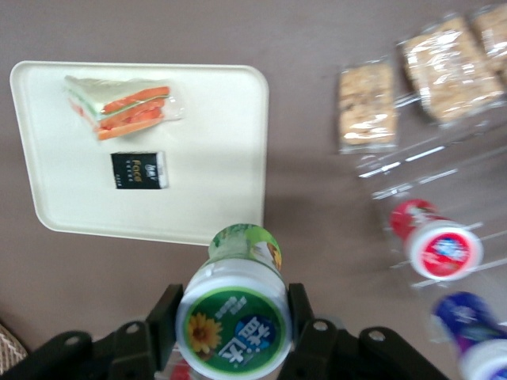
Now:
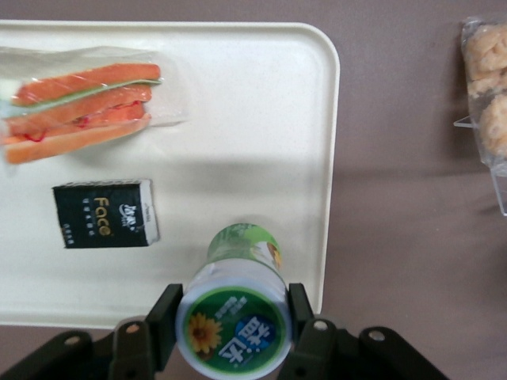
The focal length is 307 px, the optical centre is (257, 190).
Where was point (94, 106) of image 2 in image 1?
[134, 111]
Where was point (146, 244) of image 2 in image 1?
[159, 187]
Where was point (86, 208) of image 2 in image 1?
[128, 166]
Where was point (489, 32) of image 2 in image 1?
[349, 73]
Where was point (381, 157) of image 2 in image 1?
[296, 142]
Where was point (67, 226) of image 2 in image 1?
[118, 175]
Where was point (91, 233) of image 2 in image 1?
[130, 180]
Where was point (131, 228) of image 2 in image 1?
[151, 178]
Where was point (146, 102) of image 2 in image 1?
[162, 107]
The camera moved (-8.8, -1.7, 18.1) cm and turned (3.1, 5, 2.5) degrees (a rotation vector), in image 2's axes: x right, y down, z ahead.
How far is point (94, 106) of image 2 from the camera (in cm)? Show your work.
Same point in image 1: (134, 111)
Lens distortion: small
Corrected for the turn = (134, 111) rotated by (-3.1, -5, -2.5) degrees = (100, 132)
Shift in y = 132 - 106 = 26 px
Pixels from centre = 132 - 190 = -58 px
Depth = (focal length * move down - pixels from centre * move ahead) / shift = (307 * (-1.7) - (-58) * 18.1) / 26 = (-521.9 - (-1049.8)) / 26 = 527.9 / 26 = 20.3 cm
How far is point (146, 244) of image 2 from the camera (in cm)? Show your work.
Same point in image 1: (159, 187)
Lens distortion: small
Corrected for the turn = (159, 187) rotated by (-3.1, -5, -2.5) degrees = (129, 209)
Shift in y = 209 - 244 = -35 px
Pixels from centre = 209 - 190 = 19 px
Depth = (focal length * move down - pixels from centre * move ahead) / shift = (307 * (-1.7) - 19 * 18.1) / (-35) = (-521.9 - 343.9) / (-35) = -865.8 / (-35) = 24.7 cm
